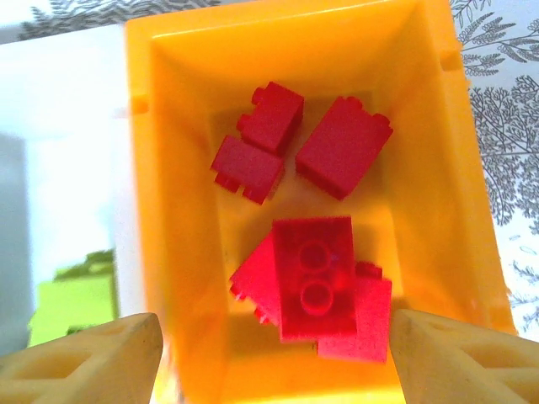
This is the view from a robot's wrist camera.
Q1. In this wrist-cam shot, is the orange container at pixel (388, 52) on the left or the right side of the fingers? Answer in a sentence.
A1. Relative to my fingers, the orange container at pixel (388, 52) is on my right.

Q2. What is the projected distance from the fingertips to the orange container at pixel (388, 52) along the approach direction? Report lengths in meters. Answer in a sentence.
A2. The forward distance from the fingertips along the gripper's pointing direction to the orange container at pixel (388, 52) is 0.085 meters.

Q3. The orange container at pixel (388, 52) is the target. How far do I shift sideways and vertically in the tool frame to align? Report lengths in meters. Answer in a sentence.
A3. Aligning the claw with the orange container at pixel (388, 52) in gripper coordinates takes 0.050 meters right and 0.071 meters up.

